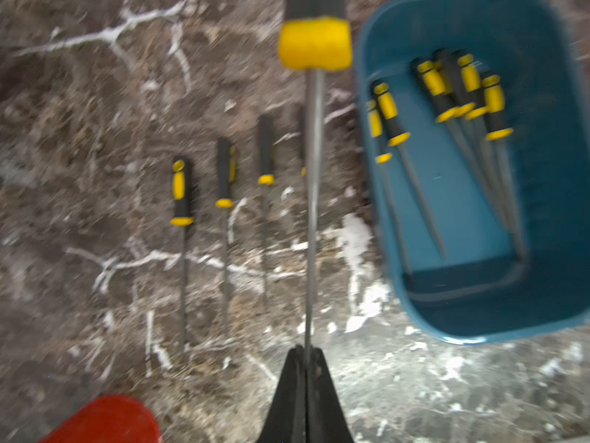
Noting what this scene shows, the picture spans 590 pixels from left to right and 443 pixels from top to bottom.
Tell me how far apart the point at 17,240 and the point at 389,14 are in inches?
15.19

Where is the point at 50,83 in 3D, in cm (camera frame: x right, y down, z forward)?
(-24.9, -13.2, 26.3)

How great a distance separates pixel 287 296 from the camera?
0.24m

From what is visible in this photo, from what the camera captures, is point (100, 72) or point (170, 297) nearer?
point (170, 297)

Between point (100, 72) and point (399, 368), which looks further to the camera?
point (100, 72)

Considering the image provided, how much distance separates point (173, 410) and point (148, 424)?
2.0 cm

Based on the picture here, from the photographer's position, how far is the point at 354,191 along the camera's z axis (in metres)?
0.24

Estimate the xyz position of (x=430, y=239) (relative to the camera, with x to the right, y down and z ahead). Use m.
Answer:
(0.131, 0.016, 0.234)

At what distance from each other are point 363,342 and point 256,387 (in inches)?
4.19

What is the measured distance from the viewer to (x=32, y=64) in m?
0.27

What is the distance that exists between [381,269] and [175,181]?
208mm

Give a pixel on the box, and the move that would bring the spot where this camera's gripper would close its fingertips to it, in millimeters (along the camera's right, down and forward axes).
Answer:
(495, 322), offset (146, 20, 83)

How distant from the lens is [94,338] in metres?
0.24

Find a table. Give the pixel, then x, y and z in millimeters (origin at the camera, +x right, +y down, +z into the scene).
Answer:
[75,96], at (-223, -119, 261)

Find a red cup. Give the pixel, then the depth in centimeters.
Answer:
[105, 420], 20.7 centimeters

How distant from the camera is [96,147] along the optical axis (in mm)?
255

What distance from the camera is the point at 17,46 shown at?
26.8 cm

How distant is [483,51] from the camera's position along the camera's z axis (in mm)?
231

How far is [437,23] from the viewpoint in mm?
208

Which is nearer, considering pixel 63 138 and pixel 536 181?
pixel 536 181
